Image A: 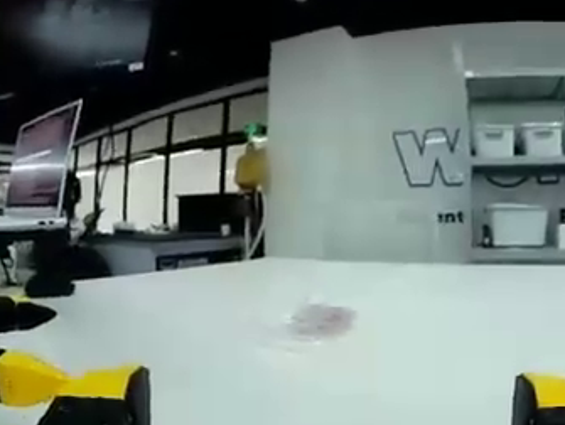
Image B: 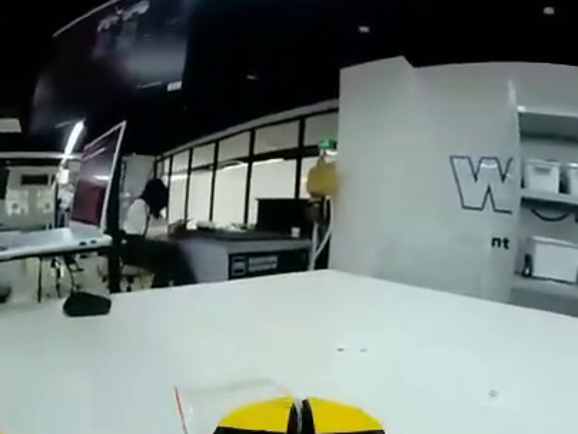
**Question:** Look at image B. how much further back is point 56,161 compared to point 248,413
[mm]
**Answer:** 4070 millimetres

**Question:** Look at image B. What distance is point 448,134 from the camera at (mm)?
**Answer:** 2314 millimetres

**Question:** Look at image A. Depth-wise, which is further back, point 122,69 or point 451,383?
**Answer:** point 122,69

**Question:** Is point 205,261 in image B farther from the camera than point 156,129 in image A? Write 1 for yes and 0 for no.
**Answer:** 0

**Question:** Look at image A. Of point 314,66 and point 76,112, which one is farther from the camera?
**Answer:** point 314,66

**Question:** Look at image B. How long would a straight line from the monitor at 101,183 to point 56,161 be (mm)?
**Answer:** 5214 millimetres

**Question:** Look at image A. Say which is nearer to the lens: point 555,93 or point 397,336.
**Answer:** point 397,336

